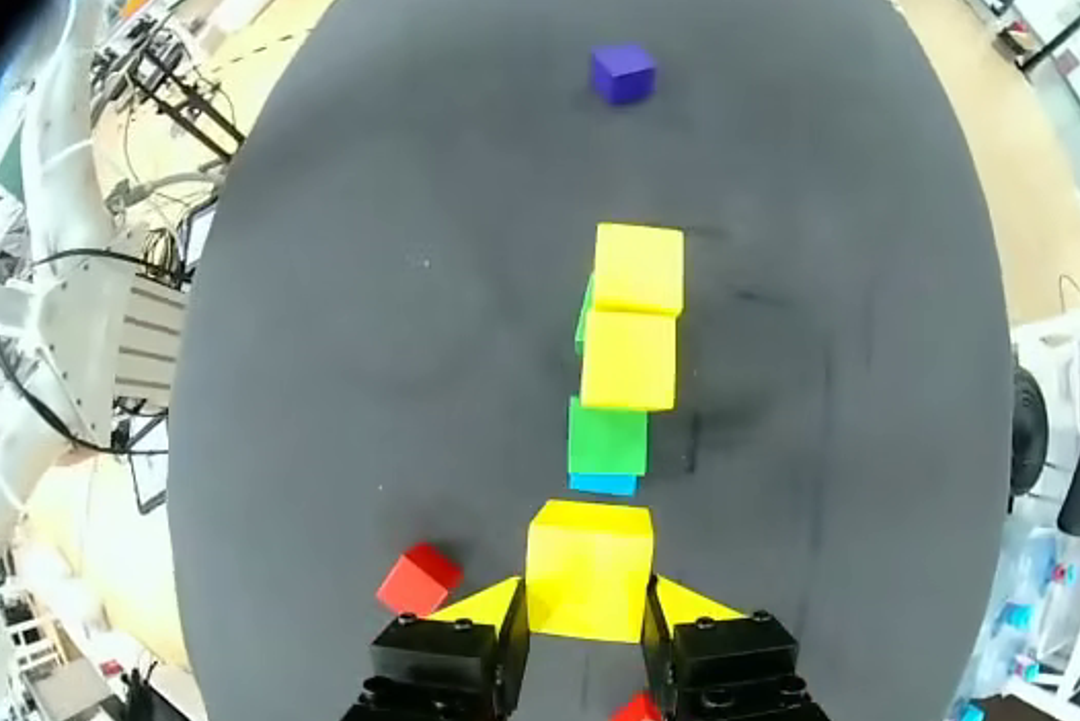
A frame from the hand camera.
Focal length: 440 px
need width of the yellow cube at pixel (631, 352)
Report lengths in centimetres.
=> approx. 2.9 cm
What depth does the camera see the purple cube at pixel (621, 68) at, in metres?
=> approx. 0.201 m
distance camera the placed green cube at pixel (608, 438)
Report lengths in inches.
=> approx. 6.5 in
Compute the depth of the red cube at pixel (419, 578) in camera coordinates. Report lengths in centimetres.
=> approx. 18.9 cm
